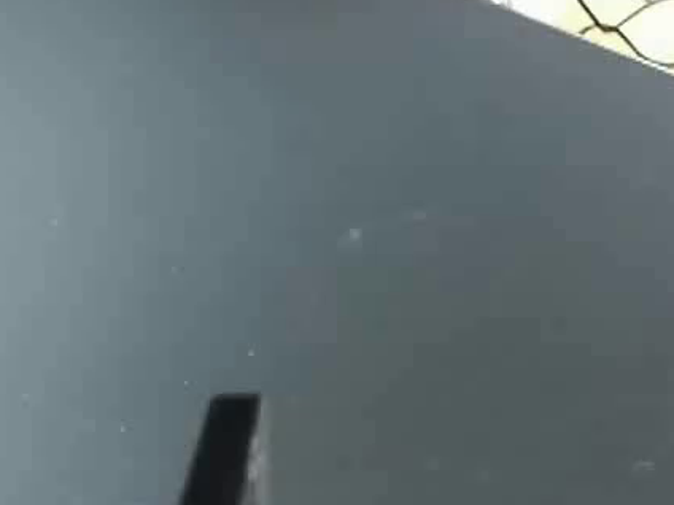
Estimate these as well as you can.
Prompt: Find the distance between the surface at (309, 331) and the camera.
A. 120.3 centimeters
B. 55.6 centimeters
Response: B

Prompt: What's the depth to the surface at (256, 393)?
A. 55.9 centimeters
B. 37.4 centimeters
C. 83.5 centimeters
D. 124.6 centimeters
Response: A

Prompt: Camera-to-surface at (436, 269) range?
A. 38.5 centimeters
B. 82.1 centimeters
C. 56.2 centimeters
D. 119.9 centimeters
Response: C

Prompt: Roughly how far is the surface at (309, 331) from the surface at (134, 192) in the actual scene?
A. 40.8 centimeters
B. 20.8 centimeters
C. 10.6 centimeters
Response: C

